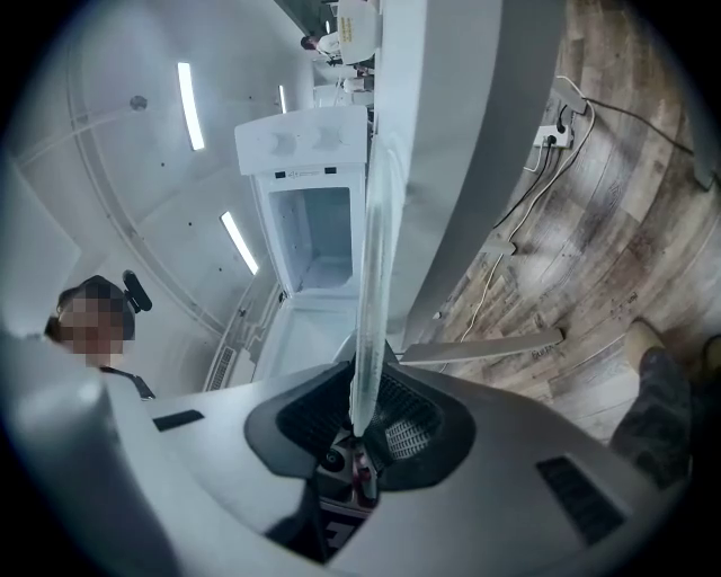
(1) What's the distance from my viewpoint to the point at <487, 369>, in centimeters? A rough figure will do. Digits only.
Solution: 86
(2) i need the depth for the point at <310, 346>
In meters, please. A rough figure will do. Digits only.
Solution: 0.38
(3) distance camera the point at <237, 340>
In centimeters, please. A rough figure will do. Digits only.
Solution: 276
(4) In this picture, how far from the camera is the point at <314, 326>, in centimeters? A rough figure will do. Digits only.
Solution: 42
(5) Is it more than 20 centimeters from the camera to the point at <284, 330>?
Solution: Yep.
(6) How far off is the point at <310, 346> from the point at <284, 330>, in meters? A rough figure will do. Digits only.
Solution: 0.08
